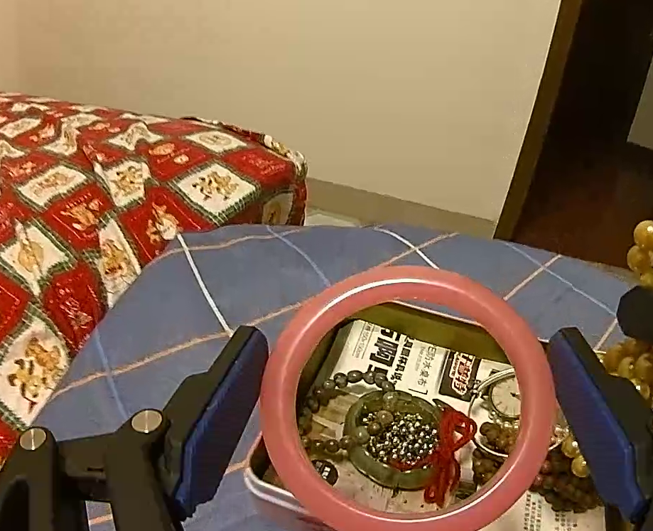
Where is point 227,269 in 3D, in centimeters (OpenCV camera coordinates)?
(-7.9, 0.4, 34.2)

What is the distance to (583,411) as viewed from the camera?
0.266 feet

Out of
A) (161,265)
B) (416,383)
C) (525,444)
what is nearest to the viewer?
(525,444)

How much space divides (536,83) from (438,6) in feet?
1.266

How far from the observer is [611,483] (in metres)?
0.063

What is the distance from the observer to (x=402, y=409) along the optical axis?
241 millimetres

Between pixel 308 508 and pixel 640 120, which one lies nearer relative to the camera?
pixel 308 508

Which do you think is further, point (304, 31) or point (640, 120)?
point (640, 120)

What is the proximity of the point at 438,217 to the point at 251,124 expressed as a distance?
2.446 feet

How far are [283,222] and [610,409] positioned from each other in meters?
0.534

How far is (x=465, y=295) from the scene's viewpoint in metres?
0.115

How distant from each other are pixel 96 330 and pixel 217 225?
175 mm

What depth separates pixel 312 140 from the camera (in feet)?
4.802

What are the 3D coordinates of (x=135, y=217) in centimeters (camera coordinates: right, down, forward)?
(-18.7, -4.1, 39.4)

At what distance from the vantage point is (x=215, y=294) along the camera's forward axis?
32.1cm

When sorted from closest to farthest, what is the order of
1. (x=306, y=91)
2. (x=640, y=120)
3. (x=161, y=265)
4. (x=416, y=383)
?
1. (x=416, y=383)
2. (x=161, y=265)
3. (x=306, y=91)
4. (x=640, y=120)

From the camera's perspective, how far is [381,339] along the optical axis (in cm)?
29.6

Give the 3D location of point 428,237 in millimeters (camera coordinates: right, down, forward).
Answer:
(95, -26, 404)

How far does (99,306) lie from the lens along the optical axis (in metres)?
0.312

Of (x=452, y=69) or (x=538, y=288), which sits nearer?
(x=538, y=288)

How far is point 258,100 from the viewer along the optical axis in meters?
1.432

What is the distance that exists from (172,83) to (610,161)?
108.72 inches

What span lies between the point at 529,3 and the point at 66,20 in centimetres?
181.8
